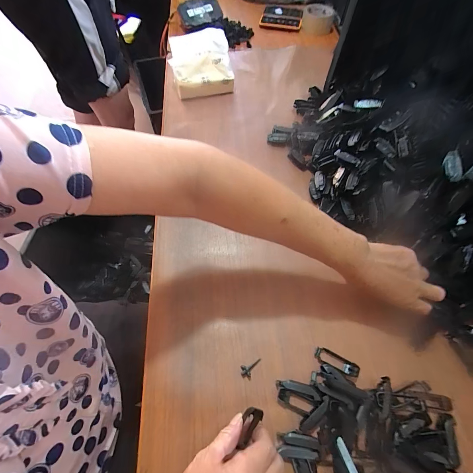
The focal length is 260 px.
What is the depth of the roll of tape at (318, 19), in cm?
79.6
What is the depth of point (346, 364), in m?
0.335
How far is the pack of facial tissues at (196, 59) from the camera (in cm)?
61.5
